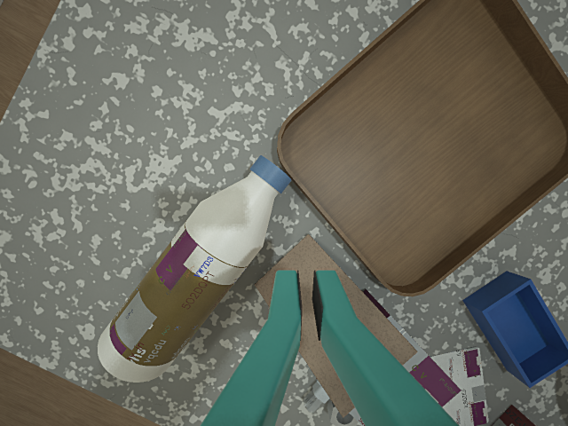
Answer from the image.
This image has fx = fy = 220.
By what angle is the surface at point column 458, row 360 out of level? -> 0°.
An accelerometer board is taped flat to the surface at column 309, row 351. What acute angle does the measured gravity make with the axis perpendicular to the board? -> 32°.
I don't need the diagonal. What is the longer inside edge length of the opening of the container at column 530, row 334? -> 8.4 cm.
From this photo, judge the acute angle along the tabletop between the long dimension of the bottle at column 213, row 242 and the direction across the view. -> 52°.
